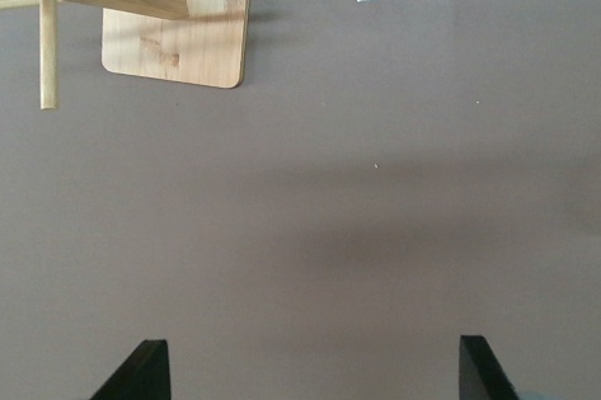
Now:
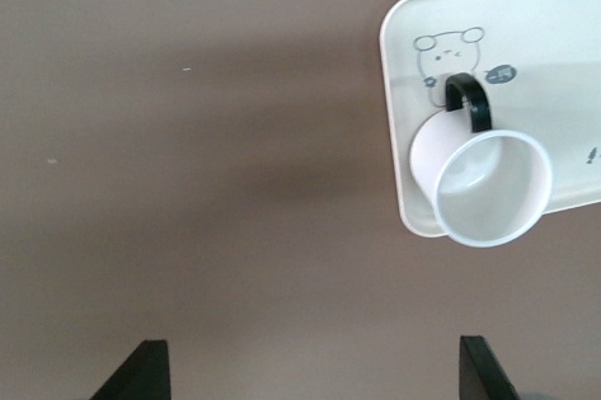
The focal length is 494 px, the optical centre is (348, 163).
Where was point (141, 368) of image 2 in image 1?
on the gripper
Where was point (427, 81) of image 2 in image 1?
out of view
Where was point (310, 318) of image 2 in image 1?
[551, 312]
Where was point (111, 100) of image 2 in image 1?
[422, 124]
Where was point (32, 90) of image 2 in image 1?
[372, 116]
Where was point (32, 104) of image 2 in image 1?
[370, 126]
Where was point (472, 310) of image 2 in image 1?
out of view
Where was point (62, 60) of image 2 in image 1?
[396, 95]
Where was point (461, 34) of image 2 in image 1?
out of view
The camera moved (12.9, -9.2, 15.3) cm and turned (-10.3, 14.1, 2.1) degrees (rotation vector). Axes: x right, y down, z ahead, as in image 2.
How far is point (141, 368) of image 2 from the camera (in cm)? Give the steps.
In image 1: it moves with the camera, so can't triangulate
Estimated depth ≈ 13.0 cm
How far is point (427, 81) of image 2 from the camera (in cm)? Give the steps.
In image 1: out of view, so can't triangulate
Estimated depth ≈ 41.5 cm
